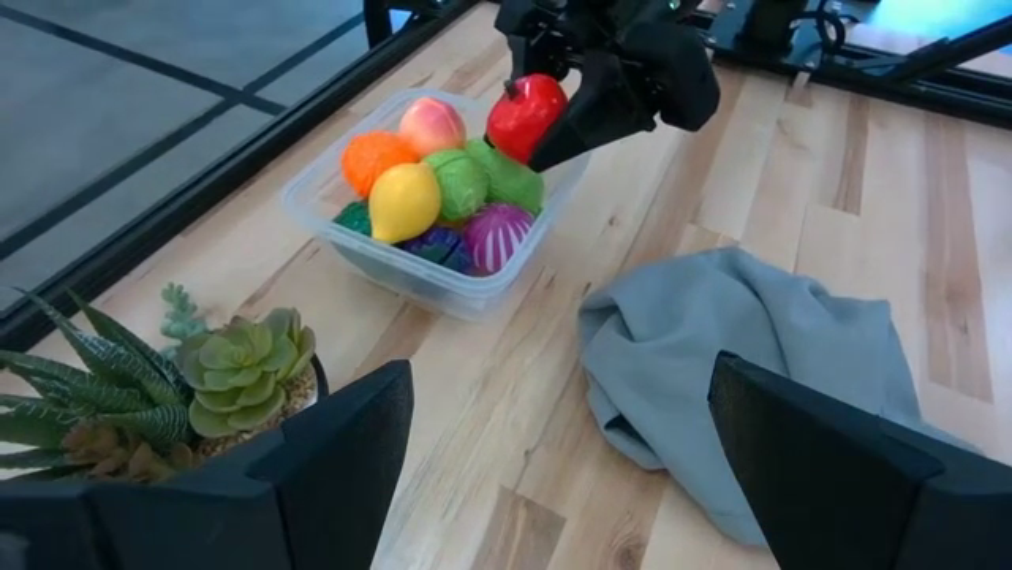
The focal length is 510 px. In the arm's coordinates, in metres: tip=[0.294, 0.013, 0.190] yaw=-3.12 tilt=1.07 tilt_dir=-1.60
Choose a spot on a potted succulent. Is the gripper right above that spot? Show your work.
Potted succulent: at (188, 380)
Where the gripper would land: below the picture
Offset right in the picture ≈ -0.152 m
Offset up in the picture ≈ 0.067 m
Picture right, in the arm's axes = (cos(yaw), sin(yaw)) = (cos(-3.12), sin(-3.12)) = (-1.000, -0.022)
Picture up, in the arm's axes = (-sin(yaw), cos(yaw)) = (0.022, -1.000)
Move = offset right * picture right + offset up * picture up = -0.152 * (-1.000, -0.022) + 0.067 * (0.022, -1.000) = (0.153, -0.064) m
New position = tip + move = (0.294, 0.013) + (0.153, -0.064) = (0.447, -0.051) m
Length of the move = sqrt(0.153^2 + (-0.064)^2) = 0.166 m
Lined up (within 0.02 m)? 0.166 >= 0.02, so no
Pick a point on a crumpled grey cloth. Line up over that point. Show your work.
Crumpled grey cloth: at (696, 326)
Where the gripper would land: below the picture
Offset right in the picture ≈ 0.109 m
Offset up in the picture ≈ 0.123 m
Picture right, in the arm's axes = (cos(yaw), sin(yaw)) = (cos(-3.12), sin(-3.12)) = (-1.000, -0.022)
Picture up, in the arm's axes = (-sin(yaw), cos(yaw)) = (0.022, -1.000)
Move = offset right * picture right + offset up * picture up = 0.109 * (-1.000, -0.022) + 0.123 * (0.022, -1.000) = (-0.106, -0.125) m
New position = tip + move = (0.294, 0.013) + (-0.106, -0.125) = (0.188, -0.112) m
Length of the move = sqrt((-0.106)^2 + (-0.125)^2) = 0.164 m
Lined up before moving (within 0.02 m)? 0.164 >= 0.02, so no
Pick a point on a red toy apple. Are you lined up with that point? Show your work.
Red toy apple: at (527, 116)
Where the gripper would land: below the picture
Offset right in the picture ≈ 0.006 m
Offset up in the picture ≈ 0.230 m
Picture right, in the arm's axes = (cos(yaw), sin(yaw)) = (cos(-3.12), sin(-3.12)) = (-1.000, -0.022)
Picture up, in the arm's axes = (-sin(yaw), cos(yaw)) = (0.022, -1.000)
Move = offset right * picture right + offset up * picture up = 0.006 * (-1.000, -0.022) + 0.230 * (0.022, -1.000) = (-0.001, -0.230) m
New position = tip + move = (0.294, 0.013) + (-0.001, -0.230) = (0.293, -0.217) m
Length of the move = sqrt((-0.001)^2 + (-0.230)^2) = 0.230 m
Lined up (within 0.02 m)? 0.230 >= 0.02, so no
